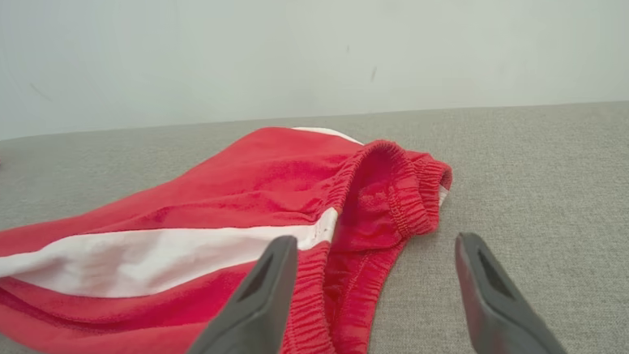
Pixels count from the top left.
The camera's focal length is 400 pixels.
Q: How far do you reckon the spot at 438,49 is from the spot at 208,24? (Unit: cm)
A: 32.9 centimetres
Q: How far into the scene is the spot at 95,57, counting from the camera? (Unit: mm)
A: 720 millimetres
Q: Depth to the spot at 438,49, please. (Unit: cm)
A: 55.1 centimetres
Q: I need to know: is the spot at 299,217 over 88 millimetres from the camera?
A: yes
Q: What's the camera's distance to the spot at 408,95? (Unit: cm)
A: 58.8 centimetres
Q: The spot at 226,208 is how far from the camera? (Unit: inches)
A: 9.1 inches
